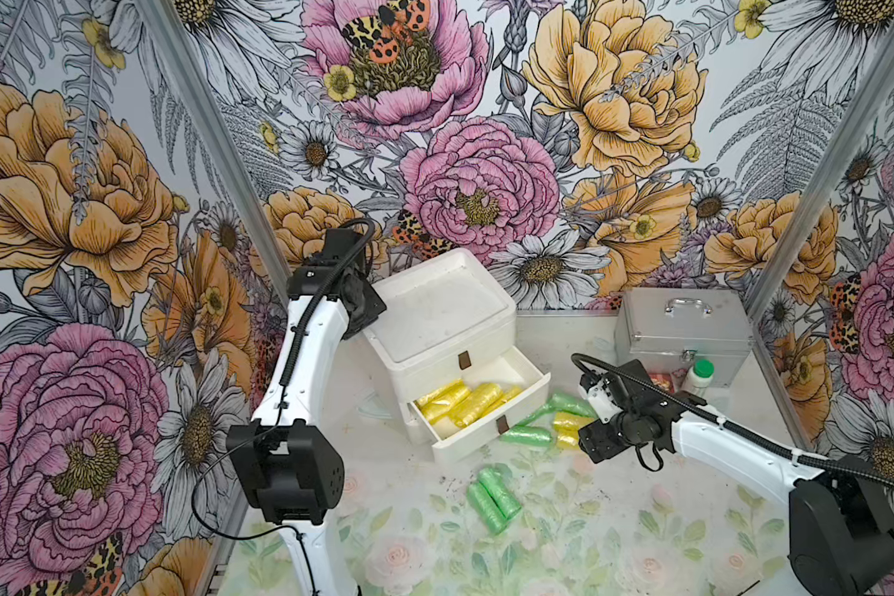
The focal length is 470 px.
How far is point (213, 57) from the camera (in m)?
0.818
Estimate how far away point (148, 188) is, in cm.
74.9
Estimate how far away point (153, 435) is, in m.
0.756
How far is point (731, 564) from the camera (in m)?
0.843
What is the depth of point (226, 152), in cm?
91.5
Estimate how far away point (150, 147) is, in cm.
75.7
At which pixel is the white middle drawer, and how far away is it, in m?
(448, 418), 0.919 m
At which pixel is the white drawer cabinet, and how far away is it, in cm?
(455, 317), 89.4 cm
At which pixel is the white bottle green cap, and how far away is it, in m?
(700, 375), 1.000 m
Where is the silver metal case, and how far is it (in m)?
(655, 337), 1.002 m
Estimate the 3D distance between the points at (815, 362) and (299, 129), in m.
1.170
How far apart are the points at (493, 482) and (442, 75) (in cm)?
75.2
